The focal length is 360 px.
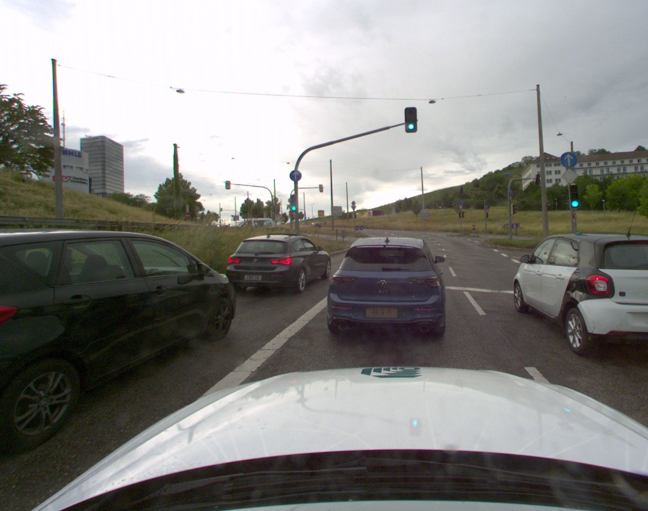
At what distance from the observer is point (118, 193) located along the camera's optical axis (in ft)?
242

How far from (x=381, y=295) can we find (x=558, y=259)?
2938mm

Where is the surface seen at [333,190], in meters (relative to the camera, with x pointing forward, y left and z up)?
(59.07, -1.92, 10.58)

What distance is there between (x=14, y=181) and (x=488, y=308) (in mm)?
41491

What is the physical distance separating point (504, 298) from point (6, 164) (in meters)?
50.3

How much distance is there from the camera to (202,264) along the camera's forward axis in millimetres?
5237

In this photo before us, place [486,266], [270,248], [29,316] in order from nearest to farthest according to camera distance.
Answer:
[29,316], [270,248], [486,266]

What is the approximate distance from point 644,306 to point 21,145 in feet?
172

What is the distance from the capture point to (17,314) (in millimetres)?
3016

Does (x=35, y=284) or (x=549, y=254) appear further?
(x=549, y=254)

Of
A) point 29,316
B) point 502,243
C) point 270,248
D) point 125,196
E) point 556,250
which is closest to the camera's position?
point 29,316

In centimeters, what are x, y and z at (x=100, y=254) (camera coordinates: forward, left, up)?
(412, 219, 3)

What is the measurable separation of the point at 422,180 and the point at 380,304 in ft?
211

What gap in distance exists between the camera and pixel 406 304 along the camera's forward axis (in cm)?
471

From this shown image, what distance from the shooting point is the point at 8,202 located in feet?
90.8

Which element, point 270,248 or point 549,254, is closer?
point 549,254

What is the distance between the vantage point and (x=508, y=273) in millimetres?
12164

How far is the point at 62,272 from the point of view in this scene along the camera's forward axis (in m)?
3.45

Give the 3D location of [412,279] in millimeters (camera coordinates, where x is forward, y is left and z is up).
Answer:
(4773, -1227, -328)

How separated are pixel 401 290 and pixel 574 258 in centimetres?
240

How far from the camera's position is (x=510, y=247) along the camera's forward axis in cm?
2285

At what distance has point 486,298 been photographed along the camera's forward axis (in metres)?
7.84

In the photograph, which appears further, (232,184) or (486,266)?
(232,184)
